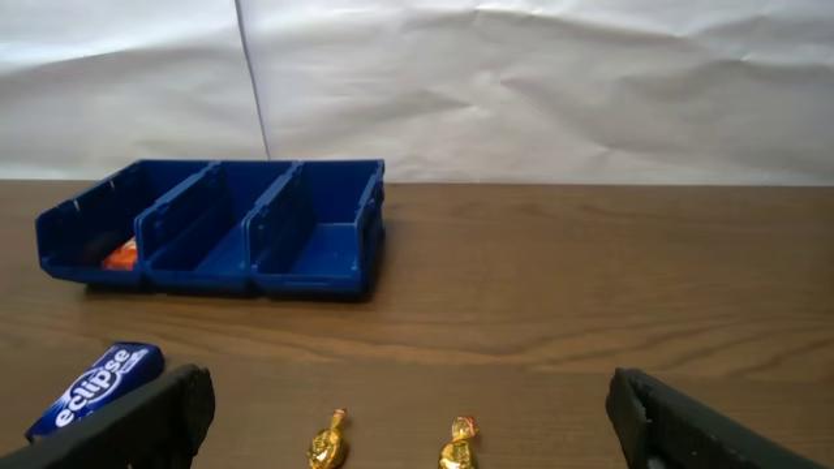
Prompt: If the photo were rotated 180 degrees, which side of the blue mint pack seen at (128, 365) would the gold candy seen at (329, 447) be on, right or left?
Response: left

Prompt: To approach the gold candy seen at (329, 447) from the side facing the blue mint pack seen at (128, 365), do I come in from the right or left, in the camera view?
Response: left

